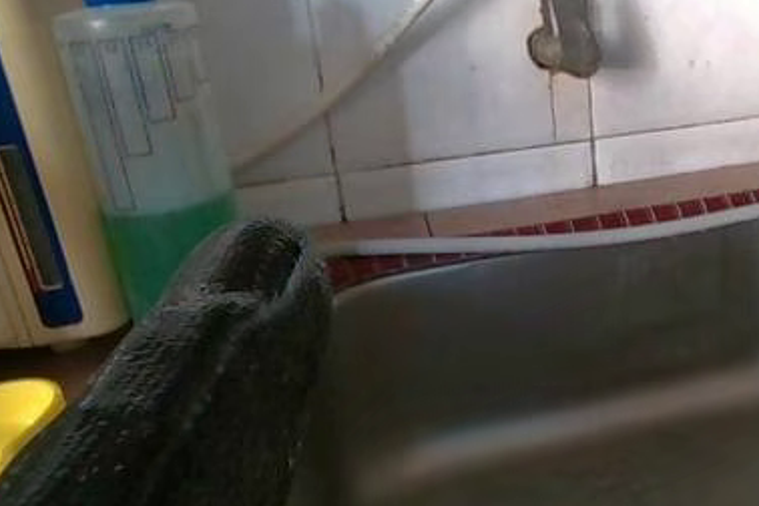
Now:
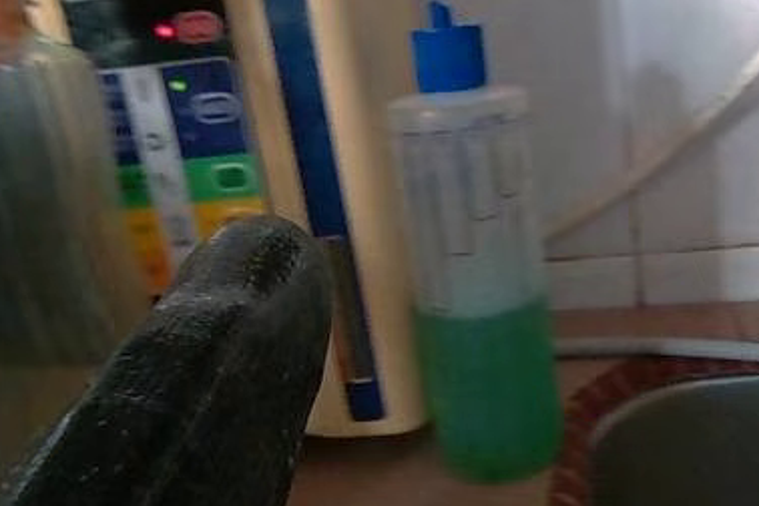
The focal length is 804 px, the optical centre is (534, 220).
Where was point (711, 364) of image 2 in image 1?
[404, 260]
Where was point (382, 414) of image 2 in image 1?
[79, 318]
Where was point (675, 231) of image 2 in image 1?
[368, 151]
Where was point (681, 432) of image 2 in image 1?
[378, 320]
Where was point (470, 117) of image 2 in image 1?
[138, 26]
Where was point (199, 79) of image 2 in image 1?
out of view
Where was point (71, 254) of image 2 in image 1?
out of view
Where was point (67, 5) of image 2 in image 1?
out of view
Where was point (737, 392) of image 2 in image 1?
[426, 281]
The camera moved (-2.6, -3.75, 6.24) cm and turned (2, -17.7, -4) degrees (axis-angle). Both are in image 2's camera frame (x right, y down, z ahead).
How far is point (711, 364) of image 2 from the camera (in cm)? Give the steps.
Match in image 1: (404, 260)
Lens distortion: small
With the camera's turn undone = (404, 260) rotated by (-2, 17.7, 4) degrees = (651, 288)
Shift in y = 288 - 364 = -76 px
Pixels from centre = 288 - 220 = 68 px
Depth = (focal length * move down - pixels from centre * move ahead) / shift = (804 * (-3.75) - 68 * 6.24) / (-76) = (-3015 - 424.32) / (-76) = -3439.32 / (-76) = 45.3 cm
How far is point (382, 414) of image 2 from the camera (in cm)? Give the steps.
Match in image 1: (79, 318)
Lens distortion: small
With the camera's turn undone = (79, 318) rotated by (-2, 17.7, 4) degrees = (359, 314)
Shift in y = 314 - 414 = -100 px
Pixels from centre = 314 - 220 = 94 px
Depth = (focal length * move down - pixels from centre * move ahead) / shift = (804 * (-3.75) - 94 * 6.24) / (-100) = (-3015 - 586.56) / (-100) = -3601.56 / (-100) = 36.0 cm
